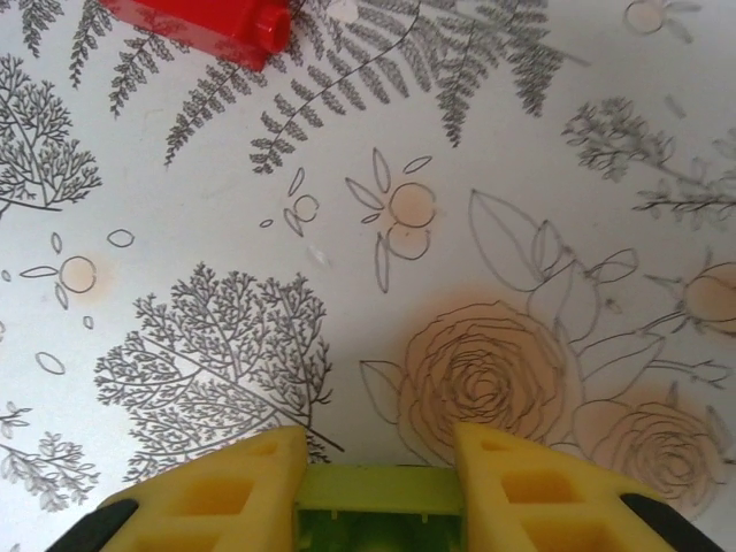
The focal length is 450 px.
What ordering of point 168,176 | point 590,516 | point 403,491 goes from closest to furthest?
point 590,516 < point 403,491 < point 168,176

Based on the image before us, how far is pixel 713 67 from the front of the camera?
99 millimetres

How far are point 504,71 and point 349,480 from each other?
0.095m

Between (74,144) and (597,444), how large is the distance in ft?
0.463

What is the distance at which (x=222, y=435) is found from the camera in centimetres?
10.4

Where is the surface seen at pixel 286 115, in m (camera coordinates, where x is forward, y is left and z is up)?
(0.105, 0.020, 0.037)

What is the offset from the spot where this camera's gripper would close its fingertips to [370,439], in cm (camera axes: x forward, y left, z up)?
(0.9, 0.1, -0.2)

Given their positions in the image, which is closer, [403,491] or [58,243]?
[403,491]

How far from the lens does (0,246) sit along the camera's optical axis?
4.28 inches

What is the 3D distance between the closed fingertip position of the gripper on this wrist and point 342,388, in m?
0.016

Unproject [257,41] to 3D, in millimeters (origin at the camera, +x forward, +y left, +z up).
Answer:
(95, 24, 50)

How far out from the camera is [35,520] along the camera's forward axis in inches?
4.21

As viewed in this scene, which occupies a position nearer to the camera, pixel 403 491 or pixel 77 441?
pixel 403 491

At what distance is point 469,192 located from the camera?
0.102 metres

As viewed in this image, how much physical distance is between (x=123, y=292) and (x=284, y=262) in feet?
0.131

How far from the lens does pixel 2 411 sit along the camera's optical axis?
108mm

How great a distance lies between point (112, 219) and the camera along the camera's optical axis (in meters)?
0.107

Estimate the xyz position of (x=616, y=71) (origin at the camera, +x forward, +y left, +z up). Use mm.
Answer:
(100, -55, 46)

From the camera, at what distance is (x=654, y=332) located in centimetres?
9.9

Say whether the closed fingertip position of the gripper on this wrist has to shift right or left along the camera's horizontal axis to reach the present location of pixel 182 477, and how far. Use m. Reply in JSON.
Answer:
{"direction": "left", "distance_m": 0.031}

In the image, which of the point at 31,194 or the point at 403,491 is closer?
the point at 403,491

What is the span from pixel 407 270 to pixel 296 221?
0.028m

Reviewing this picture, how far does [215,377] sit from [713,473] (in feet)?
0.372

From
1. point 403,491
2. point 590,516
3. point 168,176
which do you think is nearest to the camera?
point 590,516

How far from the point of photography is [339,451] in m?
0.103

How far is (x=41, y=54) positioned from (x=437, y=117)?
9.8cm
